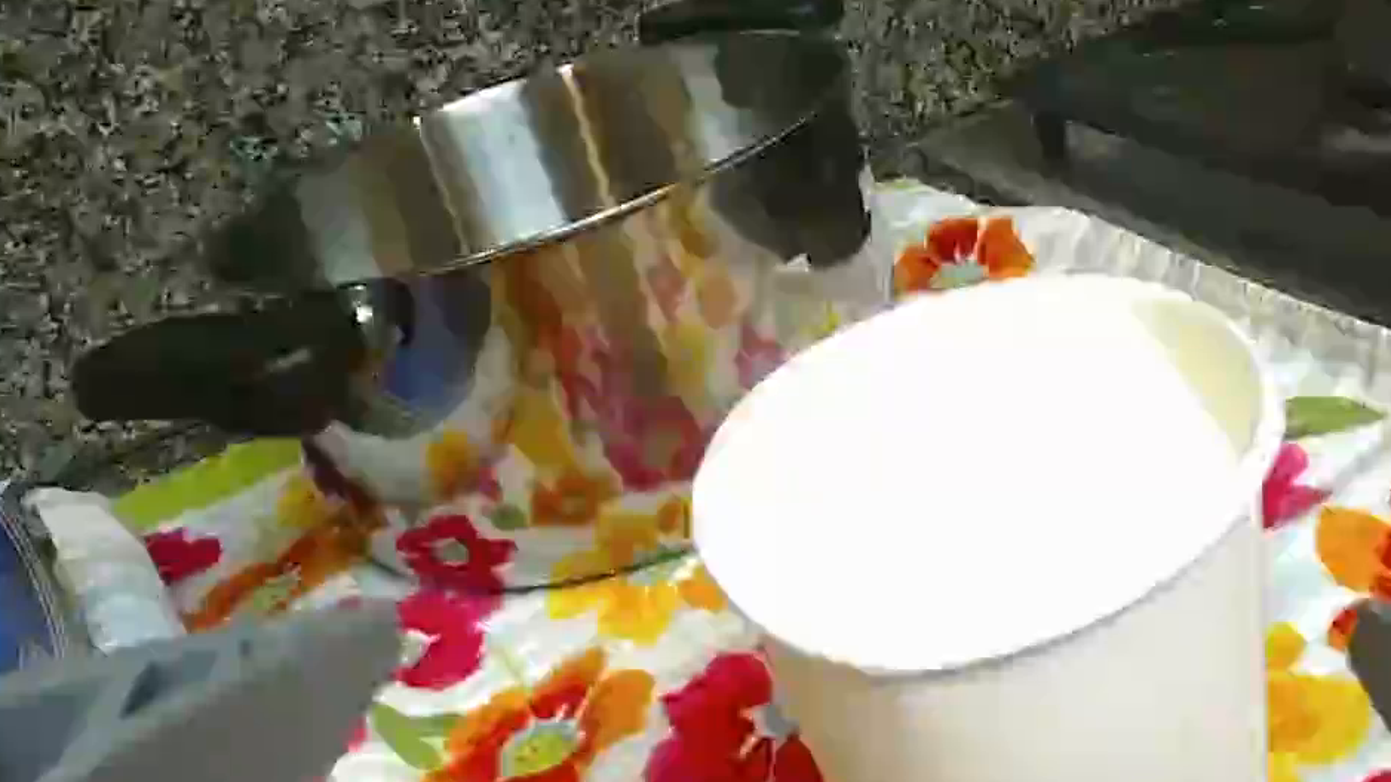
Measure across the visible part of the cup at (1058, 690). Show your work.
Actual size ≈ 6.5 cm
Opposite edges: (775, 686), (1263, 694)
Size in pixels = √((1263 − 775)² + (694 − 686)²) = 488 px
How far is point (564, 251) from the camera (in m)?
0.334
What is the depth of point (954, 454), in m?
0.231
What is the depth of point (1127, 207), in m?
0.522
